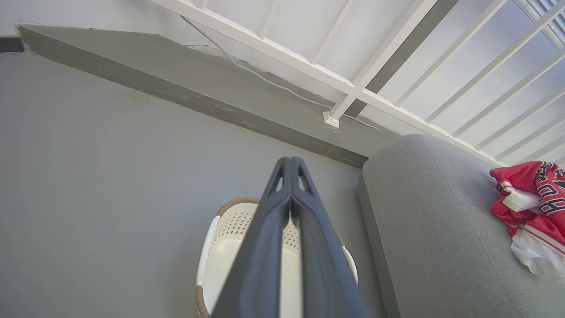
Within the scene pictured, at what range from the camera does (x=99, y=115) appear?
0.552 meters

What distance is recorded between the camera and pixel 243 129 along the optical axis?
29.85 inches

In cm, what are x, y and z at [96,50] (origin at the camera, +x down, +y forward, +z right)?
(-28.7, 57.9, -52.0)

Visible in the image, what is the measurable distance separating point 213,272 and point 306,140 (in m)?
0.519

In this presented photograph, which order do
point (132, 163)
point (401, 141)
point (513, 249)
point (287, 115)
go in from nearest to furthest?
point (513, 249), point (132, 163), point (401, 141), point (287, 115)

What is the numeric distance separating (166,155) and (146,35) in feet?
1.520

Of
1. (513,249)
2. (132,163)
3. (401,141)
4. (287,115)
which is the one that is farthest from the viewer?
(287,115)

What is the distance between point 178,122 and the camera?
2.136 ft

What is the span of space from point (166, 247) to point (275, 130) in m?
0.479

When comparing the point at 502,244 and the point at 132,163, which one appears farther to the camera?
the point at 132,163

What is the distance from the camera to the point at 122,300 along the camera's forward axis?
366 millimetres

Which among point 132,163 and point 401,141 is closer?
point 132,163

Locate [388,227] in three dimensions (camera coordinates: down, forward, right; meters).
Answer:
(0.197, 0.559, 0.279)

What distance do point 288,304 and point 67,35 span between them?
2.961 ft

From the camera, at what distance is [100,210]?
16.90 inches

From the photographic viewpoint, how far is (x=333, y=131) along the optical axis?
2.881 ft

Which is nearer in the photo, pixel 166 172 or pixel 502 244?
pixel 502 244

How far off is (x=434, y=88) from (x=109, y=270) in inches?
52.28

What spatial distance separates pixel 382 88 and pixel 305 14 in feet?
1.687

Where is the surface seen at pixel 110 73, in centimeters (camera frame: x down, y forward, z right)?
(-22.9, 61.0, -50.1)

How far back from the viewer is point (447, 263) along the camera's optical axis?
16.27 inches

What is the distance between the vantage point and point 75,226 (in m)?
0.395

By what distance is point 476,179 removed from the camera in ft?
1.668
